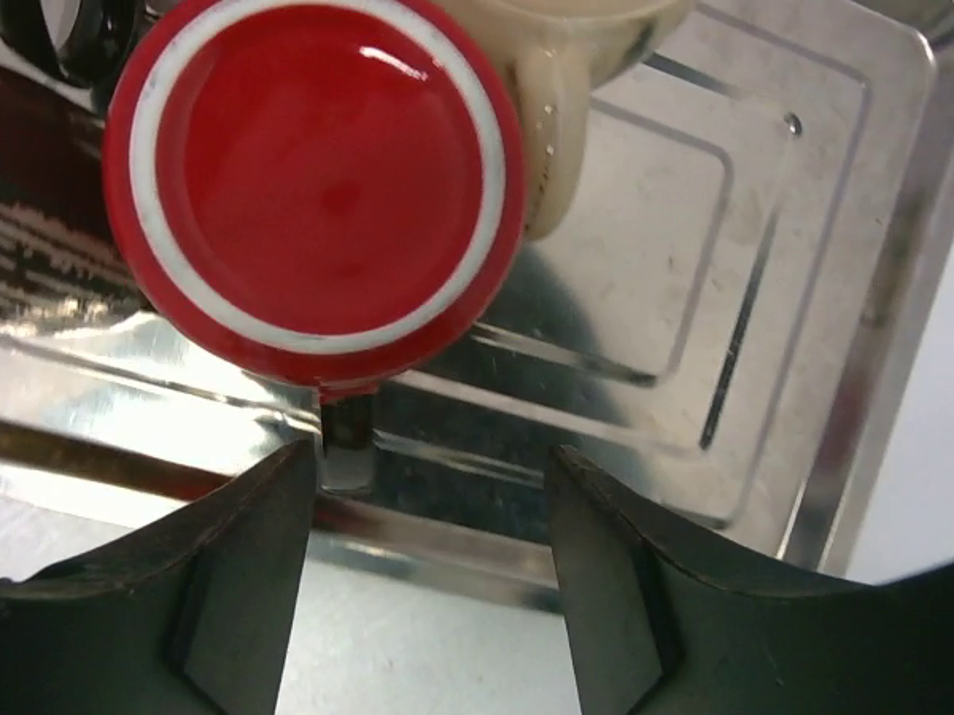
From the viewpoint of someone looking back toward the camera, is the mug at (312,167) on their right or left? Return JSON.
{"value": "right"}
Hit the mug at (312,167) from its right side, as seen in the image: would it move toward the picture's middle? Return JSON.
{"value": "no"}
